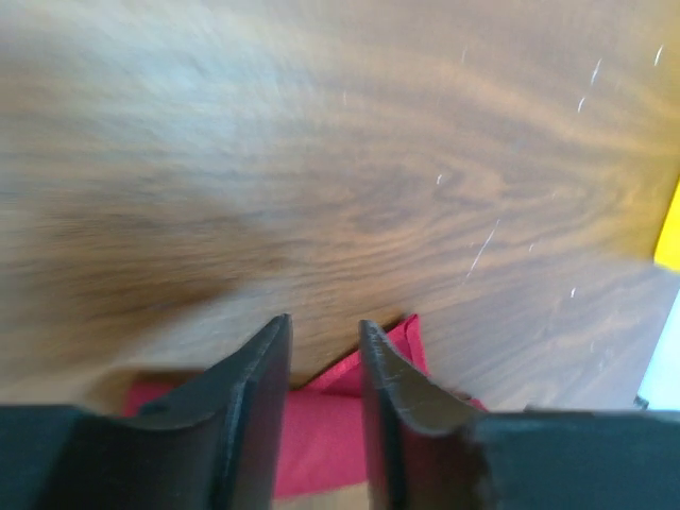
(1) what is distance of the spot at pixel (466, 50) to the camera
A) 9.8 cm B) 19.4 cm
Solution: B) 19.4 cm
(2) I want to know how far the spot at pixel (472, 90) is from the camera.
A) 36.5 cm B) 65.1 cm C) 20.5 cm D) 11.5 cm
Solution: C) 20.5 cm
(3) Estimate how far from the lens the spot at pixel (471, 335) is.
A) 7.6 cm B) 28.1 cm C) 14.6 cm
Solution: B) 28.1 cm
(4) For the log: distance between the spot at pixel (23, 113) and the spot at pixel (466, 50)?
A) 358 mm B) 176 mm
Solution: B) 176 mm
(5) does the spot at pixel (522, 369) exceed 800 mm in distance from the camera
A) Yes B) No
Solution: B) No
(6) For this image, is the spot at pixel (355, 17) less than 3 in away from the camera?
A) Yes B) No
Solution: B) No
